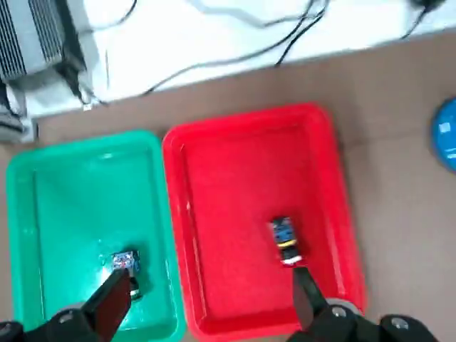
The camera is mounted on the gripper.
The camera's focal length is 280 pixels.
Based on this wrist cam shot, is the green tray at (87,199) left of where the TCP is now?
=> Yes
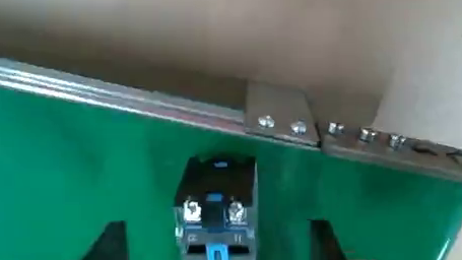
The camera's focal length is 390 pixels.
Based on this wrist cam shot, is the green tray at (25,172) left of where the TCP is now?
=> Yes
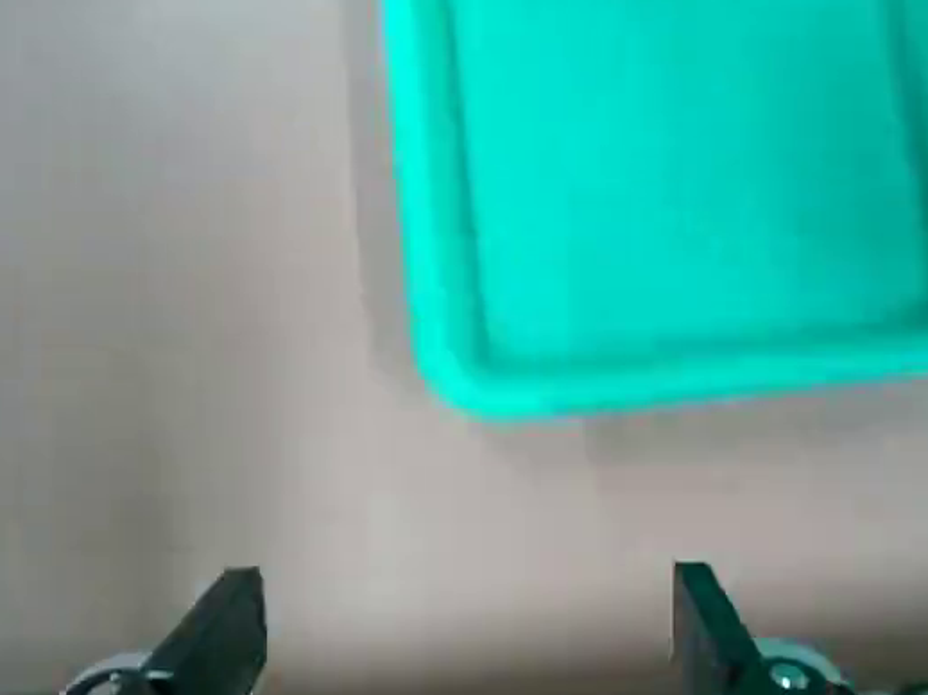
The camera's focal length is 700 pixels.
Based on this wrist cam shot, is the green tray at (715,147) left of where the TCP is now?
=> No
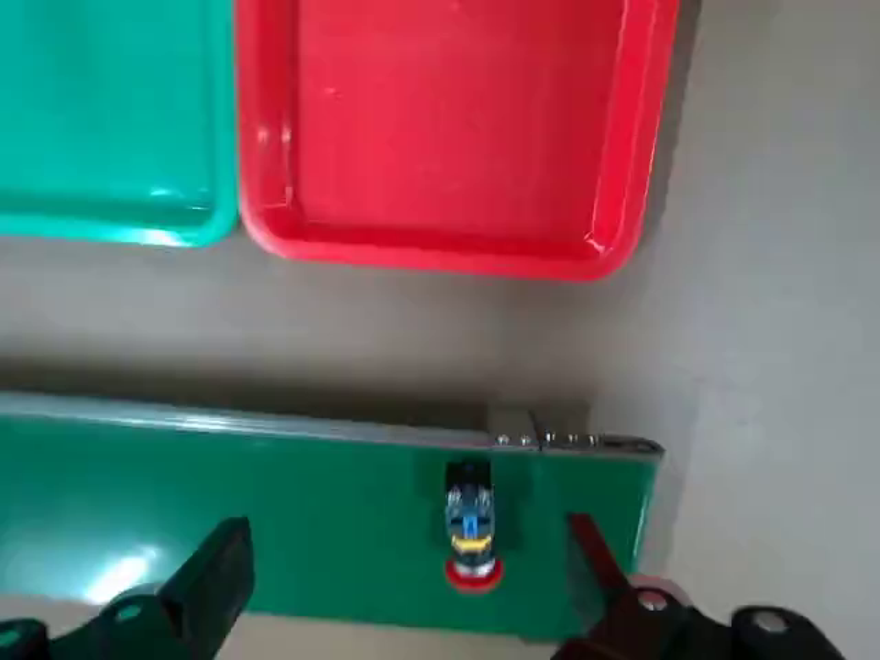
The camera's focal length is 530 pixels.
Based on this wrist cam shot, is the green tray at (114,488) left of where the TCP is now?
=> Yes
